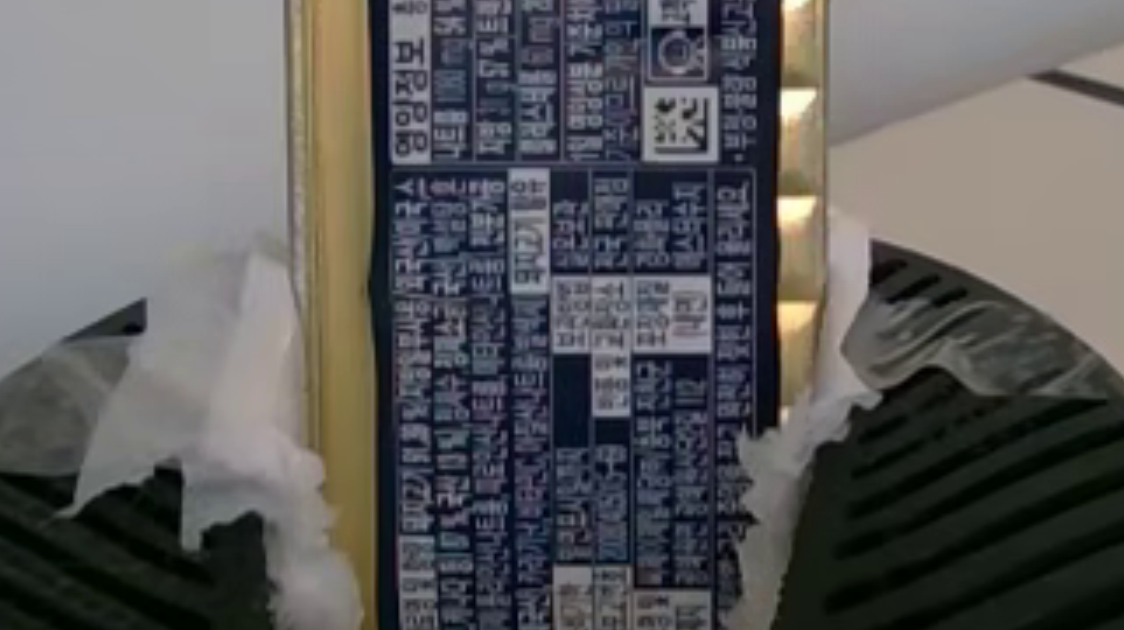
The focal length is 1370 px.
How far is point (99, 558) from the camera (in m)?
0.090
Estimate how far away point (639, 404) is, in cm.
11.4
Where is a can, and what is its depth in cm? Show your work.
Pixel: (460, 106)
Edges: (288, 220), (824, 220)
Size in pixels = 824 - 288 = 536 px
Actual size ≈ 4.4 cm
Distance = focal length × actual size / size in pixels = 1370 × 4.4 / 536 = 11.2 cm
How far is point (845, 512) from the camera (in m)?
0.097
